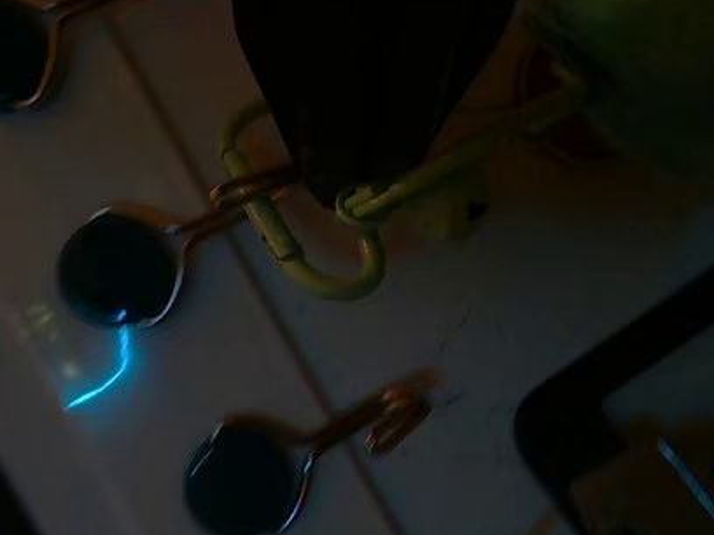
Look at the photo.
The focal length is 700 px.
- what is distance of the point at (219, 305) to the camera
- approximately 0.121 meters
- I want the depth gap: how far behind the point at (333, 194) is the point at (140, 203)?
- approximately 0.028 meters
- How far into the scene is the point at (146, 394), counting from the camera?
- approximately 0.122 meters
- Give me the depth of the point at (132, 77).
- approximately 0.119 meters
- Determine whether the point at (529, 292) is located at a distance greater than 0.08 meters from the camera. Answer yes or no.
- yes
- What's the camera depth reading for the point at (380, 389)?
- approximately 0.123 meters
